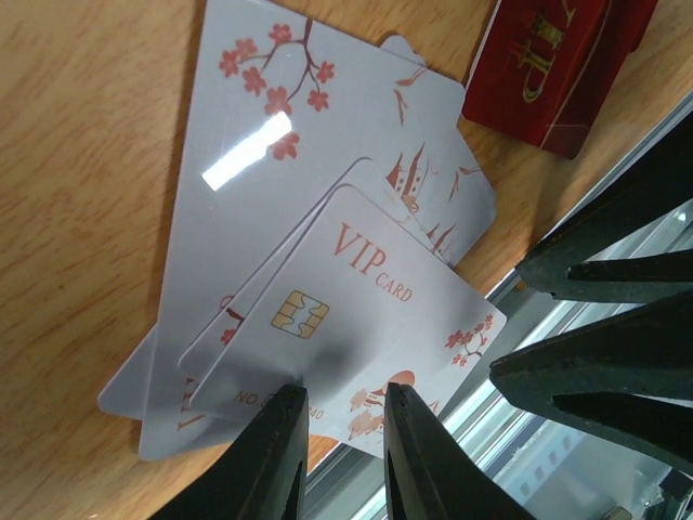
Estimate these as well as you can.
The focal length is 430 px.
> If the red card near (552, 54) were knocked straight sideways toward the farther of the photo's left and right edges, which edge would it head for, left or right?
Left
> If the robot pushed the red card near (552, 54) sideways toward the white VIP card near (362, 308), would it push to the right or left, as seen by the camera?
Left
